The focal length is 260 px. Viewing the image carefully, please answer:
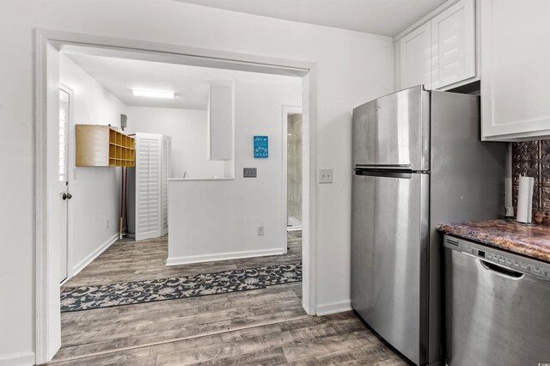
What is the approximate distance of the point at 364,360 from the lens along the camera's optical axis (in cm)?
171

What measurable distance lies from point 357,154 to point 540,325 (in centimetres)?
144

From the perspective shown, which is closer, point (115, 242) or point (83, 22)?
point (83, 22)

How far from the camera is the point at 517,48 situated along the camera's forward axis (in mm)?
1494

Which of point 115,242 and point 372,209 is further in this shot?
point 115,242

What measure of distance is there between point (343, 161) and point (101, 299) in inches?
103

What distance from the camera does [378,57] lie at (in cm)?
240

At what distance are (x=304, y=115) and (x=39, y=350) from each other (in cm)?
249

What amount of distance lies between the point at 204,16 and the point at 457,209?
2219 millimetres

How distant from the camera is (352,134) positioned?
229 cm

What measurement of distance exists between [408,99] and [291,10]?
3.69ft

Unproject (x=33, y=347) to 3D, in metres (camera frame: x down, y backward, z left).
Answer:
(1.04, -1.66, 1.53)

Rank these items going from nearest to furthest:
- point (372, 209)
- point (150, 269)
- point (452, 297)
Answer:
point (452, 297) < point (372, 209) < point (150, 269)

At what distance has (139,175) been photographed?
4.59 metres

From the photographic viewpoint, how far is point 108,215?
4.32m

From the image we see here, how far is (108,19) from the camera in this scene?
1771 millimetres

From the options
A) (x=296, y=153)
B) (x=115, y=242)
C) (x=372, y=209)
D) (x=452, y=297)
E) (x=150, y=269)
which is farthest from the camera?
(x=296, y=153)

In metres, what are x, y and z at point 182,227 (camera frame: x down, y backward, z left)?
(0.59, -3.49, 1.23)

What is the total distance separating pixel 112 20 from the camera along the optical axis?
178 cm

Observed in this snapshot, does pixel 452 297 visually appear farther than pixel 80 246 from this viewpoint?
No

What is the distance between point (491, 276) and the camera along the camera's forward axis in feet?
4.36

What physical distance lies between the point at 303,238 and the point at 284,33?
5.69 ft

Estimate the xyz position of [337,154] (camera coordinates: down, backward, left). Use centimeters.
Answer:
(-25, -228, -54)
